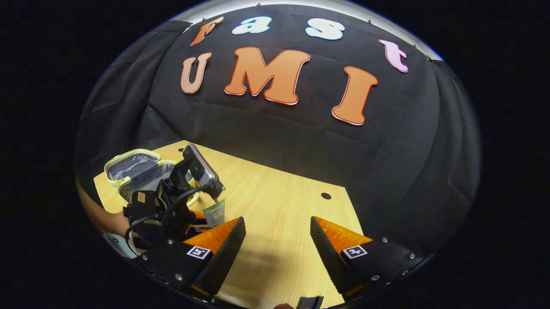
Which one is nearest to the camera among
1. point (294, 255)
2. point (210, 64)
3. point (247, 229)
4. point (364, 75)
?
point (294, 255)

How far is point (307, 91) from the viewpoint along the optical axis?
0.50 meters

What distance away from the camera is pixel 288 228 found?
37.6cm

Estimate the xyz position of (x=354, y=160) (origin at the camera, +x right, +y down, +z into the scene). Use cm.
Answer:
(37.6, 0.9, 59.3)

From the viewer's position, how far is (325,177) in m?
0.68

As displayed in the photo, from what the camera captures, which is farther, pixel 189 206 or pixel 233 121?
pixel 233 121

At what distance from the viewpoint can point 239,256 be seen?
248 millimetres

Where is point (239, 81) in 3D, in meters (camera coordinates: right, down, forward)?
(-0.174, -0.410, 0.537)

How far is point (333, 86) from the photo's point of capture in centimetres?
46.3

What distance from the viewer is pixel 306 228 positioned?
38.7cm

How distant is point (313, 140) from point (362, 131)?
0.24 meters

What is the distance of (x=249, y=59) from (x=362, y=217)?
49.15 inches

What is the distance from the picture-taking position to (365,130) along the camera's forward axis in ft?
1.68

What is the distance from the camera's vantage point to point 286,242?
32.5cm

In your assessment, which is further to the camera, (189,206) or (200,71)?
(200,71)

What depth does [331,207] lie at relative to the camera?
50.9 centimetres

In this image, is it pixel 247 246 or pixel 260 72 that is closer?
pixel 247 246

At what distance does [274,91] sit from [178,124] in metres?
0.69

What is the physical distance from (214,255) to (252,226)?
1.078 ft

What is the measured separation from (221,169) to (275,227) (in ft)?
1.29

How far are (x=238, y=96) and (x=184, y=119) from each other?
44.2cm

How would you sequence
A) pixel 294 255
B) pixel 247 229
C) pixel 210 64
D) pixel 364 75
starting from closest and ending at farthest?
pixel 294 255
pixel 247 229
pixel 364 75
pixel 210 64

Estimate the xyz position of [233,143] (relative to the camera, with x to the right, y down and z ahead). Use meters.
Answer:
(-0.227, -0.094, 0.705)
